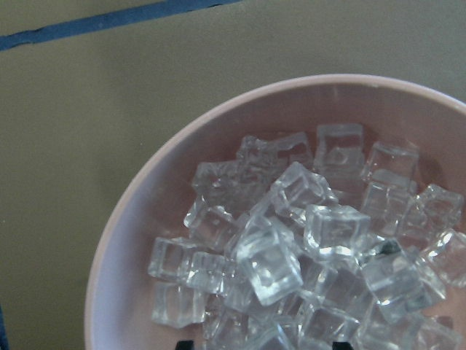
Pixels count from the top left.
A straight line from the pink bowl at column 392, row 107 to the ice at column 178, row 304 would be 14 cm long.
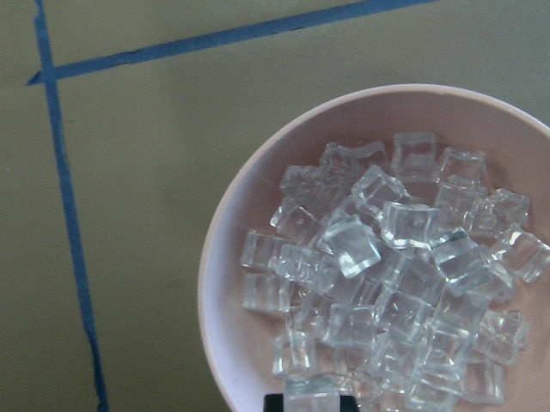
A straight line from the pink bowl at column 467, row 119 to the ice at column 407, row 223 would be 6 cm long.
